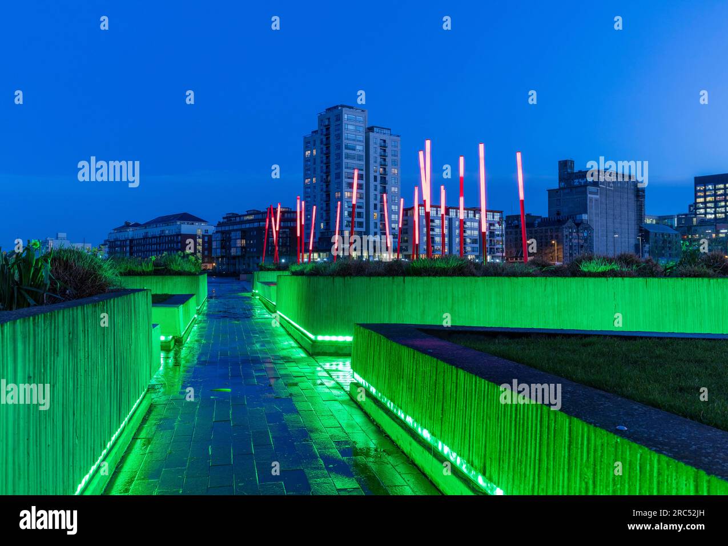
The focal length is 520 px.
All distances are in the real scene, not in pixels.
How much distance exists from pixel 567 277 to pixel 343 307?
15.3 feet

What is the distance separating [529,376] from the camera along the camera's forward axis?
12.4ft

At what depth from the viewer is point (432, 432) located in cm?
446

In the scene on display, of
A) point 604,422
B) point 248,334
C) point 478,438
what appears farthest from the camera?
point 248,334

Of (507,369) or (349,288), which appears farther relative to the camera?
(349,288)

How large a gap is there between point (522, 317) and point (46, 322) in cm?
923

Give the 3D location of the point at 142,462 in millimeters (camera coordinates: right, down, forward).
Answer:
(-2022, 1733, 4762)

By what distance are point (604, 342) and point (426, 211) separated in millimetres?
10445

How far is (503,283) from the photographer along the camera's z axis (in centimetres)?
1071

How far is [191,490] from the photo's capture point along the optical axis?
13.4 feet

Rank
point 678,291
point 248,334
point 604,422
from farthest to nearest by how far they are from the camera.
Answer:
point 248,334 → point 678,291 → point 604,422

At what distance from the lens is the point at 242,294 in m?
33.3

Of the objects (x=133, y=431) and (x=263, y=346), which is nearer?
(x=133, y=431)

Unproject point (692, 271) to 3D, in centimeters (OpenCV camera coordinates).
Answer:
(715, -4, 1141)

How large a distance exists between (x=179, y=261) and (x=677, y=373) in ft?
67.9

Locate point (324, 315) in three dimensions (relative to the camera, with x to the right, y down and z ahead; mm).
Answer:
(-857, 912, 11192)

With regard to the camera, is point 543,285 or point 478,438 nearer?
point 478,438

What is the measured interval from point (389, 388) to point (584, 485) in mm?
3344

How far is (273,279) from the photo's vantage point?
3193 centimetres

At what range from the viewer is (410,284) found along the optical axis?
1088cm

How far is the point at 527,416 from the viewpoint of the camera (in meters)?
3.07

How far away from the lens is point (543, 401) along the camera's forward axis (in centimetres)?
298

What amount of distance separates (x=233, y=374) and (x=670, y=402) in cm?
699
